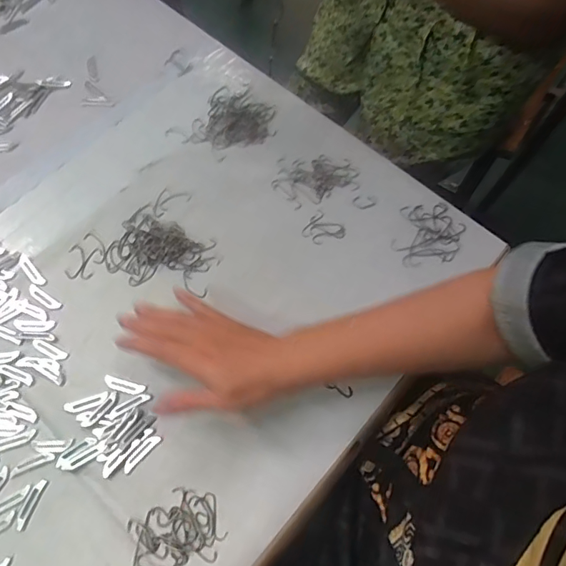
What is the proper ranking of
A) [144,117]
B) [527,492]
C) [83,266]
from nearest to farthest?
[527,492], [83,266], [144,117]

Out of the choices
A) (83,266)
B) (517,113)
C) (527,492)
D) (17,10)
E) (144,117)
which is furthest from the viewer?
(517,113)

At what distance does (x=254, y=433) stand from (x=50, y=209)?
335 millimetres

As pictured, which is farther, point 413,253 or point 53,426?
point 413,253

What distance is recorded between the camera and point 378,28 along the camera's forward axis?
0.672 meters

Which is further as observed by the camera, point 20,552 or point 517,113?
point 517,113

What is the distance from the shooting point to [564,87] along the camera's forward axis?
1.136 meters

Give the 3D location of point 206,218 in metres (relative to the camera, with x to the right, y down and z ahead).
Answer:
(-0.087, -0.073, 0.518)

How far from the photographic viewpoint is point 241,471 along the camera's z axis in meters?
0.420

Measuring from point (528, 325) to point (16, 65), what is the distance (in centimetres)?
68.5

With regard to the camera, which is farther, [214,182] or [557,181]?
[557,181]

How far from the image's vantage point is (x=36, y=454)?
0.419 meters

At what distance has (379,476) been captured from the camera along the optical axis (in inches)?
17.65

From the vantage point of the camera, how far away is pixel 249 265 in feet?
1.649

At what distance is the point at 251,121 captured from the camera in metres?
0.565

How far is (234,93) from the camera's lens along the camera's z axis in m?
0.584

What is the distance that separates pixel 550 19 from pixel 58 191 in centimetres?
60.7

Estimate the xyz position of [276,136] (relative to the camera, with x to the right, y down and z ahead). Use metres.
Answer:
(-0.007, -0.178, 0.560)

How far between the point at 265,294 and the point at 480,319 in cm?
21.5

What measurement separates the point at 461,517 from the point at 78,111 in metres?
0.592

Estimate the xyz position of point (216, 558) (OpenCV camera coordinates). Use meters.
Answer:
(-0.057, 0.236, 0.393)

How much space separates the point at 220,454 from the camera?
16.71 inches

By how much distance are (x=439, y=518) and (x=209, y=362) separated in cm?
20.5
